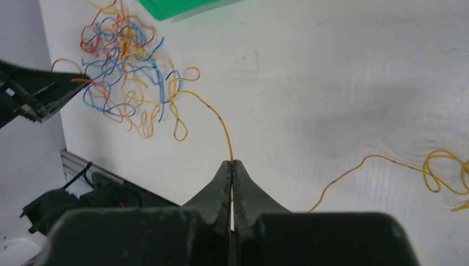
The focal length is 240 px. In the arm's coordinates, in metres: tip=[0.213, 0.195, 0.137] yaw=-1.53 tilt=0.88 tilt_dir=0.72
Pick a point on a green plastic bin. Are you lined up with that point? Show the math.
Green plastic bin: at (163, 13)
Where the gripper would land if lowered vertically: (304, 126)
Error right in the image ≈ -0.169 m
Error up in the image ≈ 0.123 m
Image right, in the arm's axes = (cos(yaw), sin(yaw)) = (cos(-1.53), sin(-1.53)) = (0.041, -0.999)
Image up, in the arm's axes = (-sin(yaw), cos(yaw)) = (0.999, 0.041)
Move = error right · image right + error up · image up = -0.169 · (0.041, -0.999) + 0.123 · (0.999, 0.041) = (0.116, 0.174) m
Target = tip + move = (0.213, 0.195) + (0.116, 0.174) = (0.329, 0.369) m
Distance to move = √(0.116² + 0.174²) = 0.209 m
Lined up (within 0.02 m)? 0.209 ≥ 0.02, so no
